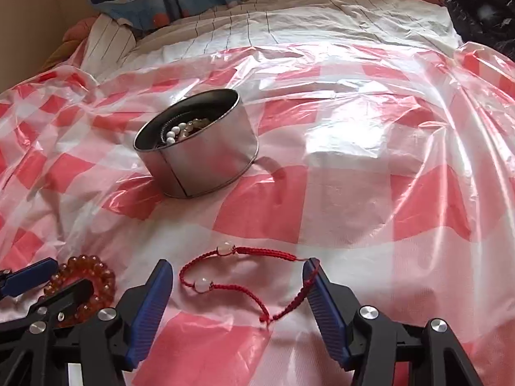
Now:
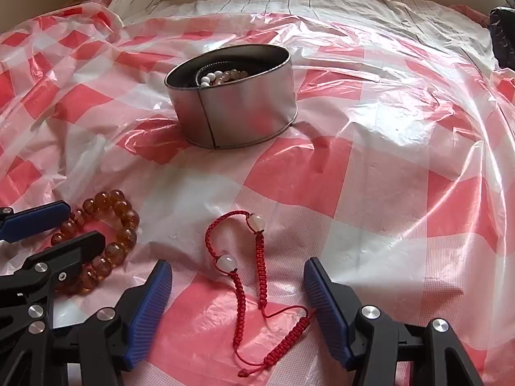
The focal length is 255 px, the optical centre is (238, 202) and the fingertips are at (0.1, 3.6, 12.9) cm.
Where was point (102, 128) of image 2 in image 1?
[88, 194]
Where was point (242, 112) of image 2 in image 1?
[205, 161]
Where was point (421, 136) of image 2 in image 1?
[379, 141]
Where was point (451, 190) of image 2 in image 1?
[412, 187]
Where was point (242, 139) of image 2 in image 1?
[209, 184]
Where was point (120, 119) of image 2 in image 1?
[103, 183]
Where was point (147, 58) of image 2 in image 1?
[120, 119]
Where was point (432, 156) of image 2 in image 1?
[392, 158]
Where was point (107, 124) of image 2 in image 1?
[92, 190]
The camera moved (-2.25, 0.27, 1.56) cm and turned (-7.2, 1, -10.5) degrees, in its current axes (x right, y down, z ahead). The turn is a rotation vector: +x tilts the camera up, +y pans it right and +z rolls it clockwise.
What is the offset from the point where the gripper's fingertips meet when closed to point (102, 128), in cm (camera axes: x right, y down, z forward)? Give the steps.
Same point in image 1: (88, 194)
Lens distortion: too large to triangulate
Estimated depth ≈ 18.4 cm
Right of the camera ≈ -11.4 cm
Down from the camera ≈ -6.2 cm
From the fingertips = (right, down, depth) - fingertips = (-11.4, -6.2, 18.4) - (0.1, 3.6, 12.9) = (-11.5, -9.8, 5.5) cm
If I closed now, would that point be between the fingertips? no
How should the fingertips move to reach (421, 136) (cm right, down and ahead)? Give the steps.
Same point in image 1: (379, 141)
Lens distortion: too large to triangulate
Estimated depth ≈ 14.4 cm
Right of the camera ≈ 13.2 cm
Down from the camera ≈ -4.8 cm
From the fingertips = (right, down, depth) - fingertips = (13.2, -4.8, 14.4) - (0.1, 3.6, 12.9) = (13.1, -8.4, 1.5) cm
If I closed now, would that point be between the fingertips? no
